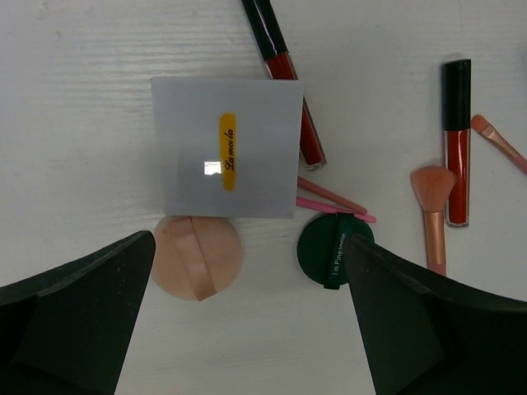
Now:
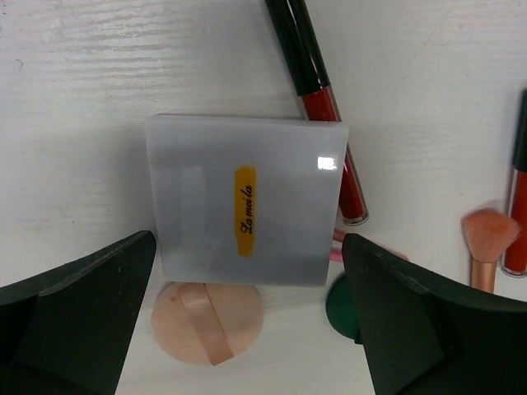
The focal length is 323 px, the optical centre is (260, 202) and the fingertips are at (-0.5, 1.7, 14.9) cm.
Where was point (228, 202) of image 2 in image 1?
[214, 143]
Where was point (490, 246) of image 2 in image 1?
[433, 195]
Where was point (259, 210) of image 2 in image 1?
[239, 151]
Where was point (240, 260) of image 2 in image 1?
[224, 194]
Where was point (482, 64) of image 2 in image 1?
[409, 42]
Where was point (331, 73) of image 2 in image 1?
[290, 45]
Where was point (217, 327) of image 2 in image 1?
[202, 261]
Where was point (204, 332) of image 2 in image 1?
[191, 266]
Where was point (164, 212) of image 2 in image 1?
[164, 153]
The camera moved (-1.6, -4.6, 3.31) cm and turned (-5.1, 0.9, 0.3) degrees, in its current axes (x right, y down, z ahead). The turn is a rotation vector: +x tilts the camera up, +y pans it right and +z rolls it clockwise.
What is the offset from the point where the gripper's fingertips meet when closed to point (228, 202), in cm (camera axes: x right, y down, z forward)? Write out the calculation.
Match in image 1: (214, 143)
Lens distortion: small
With the camera's turn undone = (214, 143) rotated by (5.1, -0.9, -0.3) degrees = (207, 113)
Disparity in y = 113 − 202 = -89 px
Pixels from centre = 113 − 202 = -89 px
Depth = (focal length × move down − pixels from centre × move ahead) / disparity = (323 × (-4.6) − (-89) × 3.31) / (-89) = (-1485.8 − (-294.59)) / (-89) = -1191.21 / (-89) = 13.4 cm
Right of the camera = (x − centre x) × depth / focal length = (228 − 260) × 13.4 / 323 = -1.3 cm
Down from the camera = (y − centre y) × depth / focal length = (202 − 202) × 13.4 / 323 = 0.0 cm
Offset = (right, down, depth) − fingertips = (-1.3, 0.0, 13.4) − (-0.5, 1.7, 14.9) = (-0.8, -1.7, -1.5) cm
Would closing now pinch that exact spot? no
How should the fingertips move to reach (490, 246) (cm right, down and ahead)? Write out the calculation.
Match in image 1: (433, 195)
Lens distortion: small
With the camera's turn undone = (433, 195) rotated by (5.1, -0.9, -0.3) degrees = (427, 165)
Disparity in y = 165 − 246 = -81 px
Pixels from centre = 165 − 202 = -37 px
Depth = (focal length × move down − pixels from centre × move ahead) / disparity = (323 × (-4.6) − (-37) × 3.31) / (-81) = (-1485.8 − (-122.47)) / (-81) = -1363.33 / (-81) = 16.8 cm
Right of the camera ≈ 12.1 cm
Down from the camera ≈ 2.3 cm
Offset = (right, down, depth) − fingertips = (12.1, 2.3, 16.8) − (-0.5, 1.7, 14.9) = (12.6, 0.6, 1.9) cm
Would closing now pinch that exact spot? no
